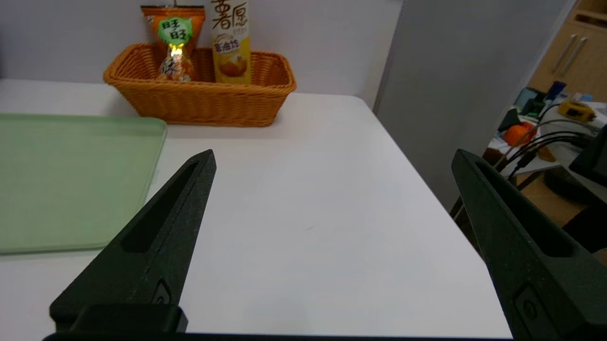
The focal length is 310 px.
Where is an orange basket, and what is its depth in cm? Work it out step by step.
Position in the image: (209, 103)
Edge pixels: (104, 80), (290, 92)
Apparent size = sqrt((290 - 104)^2 + (92 - 80)^2) = 186 px
Physical size ≈ 26.9 cm
Distance from the camera = focal length * physical size / apparent size = 310 * 26.9 / 186 = 44.8 cm
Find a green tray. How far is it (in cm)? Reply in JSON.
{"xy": [78, 160], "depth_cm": 41.4}
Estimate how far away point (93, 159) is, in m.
0.420
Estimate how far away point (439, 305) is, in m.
0.312
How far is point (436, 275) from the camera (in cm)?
34.2
